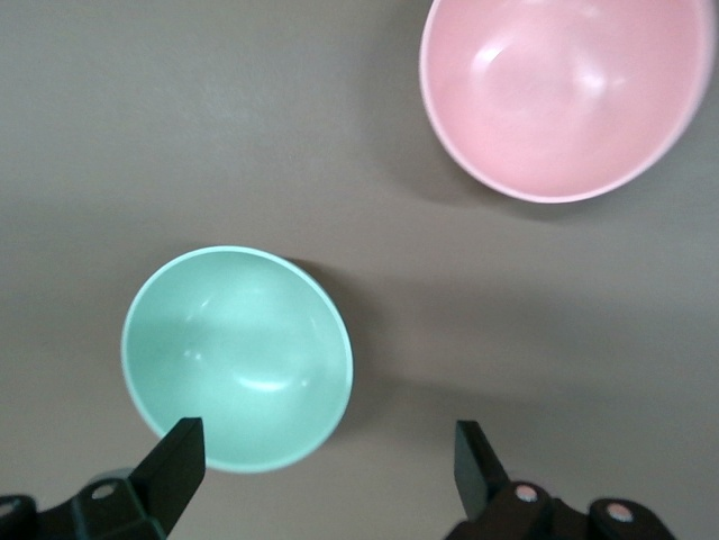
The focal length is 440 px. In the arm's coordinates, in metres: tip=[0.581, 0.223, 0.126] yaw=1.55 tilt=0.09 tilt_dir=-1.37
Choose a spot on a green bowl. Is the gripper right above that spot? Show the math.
Green bowl: pixel (236, 342)
Spot straight below the gripper: (353, 359)
Offset right in the image ≈ -0.086 m
Offset up in the image ≈ -0.006 m (as if seen from straight overhead; perspective puts the point's pixel above the landing spot)
Image right, in the arm's axes = (cos(yaw), sin(yaw)) = (cos(1.55), sin(1.55)) = (0.021, 1.000)
Image up, in the arm's axes = (-sin(yaw), cos(yaw)) = (-1.000, 0.021)
Move = offset right × image right + offset up × image up = -0.086 × (0.021, 1.000) + (-0.006) × (-1.000, 0.021) = (0.004, -0.086) m
Goal = tip + move = (0.581, 0.223) + (0.004, -0.086) = (0.585, 0.137) m
Distance to move = √(0.004² + (-0.086)²) = 0.086 m
Lined up (within 0.02 m)? 0.086 ≥ 0.02, so no
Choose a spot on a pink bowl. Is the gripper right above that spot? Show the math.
Pink bowl: pixel (555, 98)
Spot straight below the gripper: (353, 359)
Offset right in the image ≈ 0.117 m
Offset up in the image ≈ 0.146 m
Image right, in the arm's axes = (cos(yaw), sin(yaw)) = (cos(1.55), sin(1.55)) = (0.021, 1.000)
Image up, in the arm's axes = (-sin(yaw), cos(yaw)) = (-1.000, 0.021)
Move = offset right × image right + offset up × image up = 0.117 × (0.021, 1.000) + 0.146 × (-1.000, 0.021) = (-0.144, 0.120) m
Goal = tip + move = (0.581, 0.223) + (-0.144, 0.120) = (0.437, 0.343) m
Distance to move = √((-0.144)² + 0.120²) = 0.187 m
Lined up (within 0.02 m)? 0.187 ≥ 0.02, so no
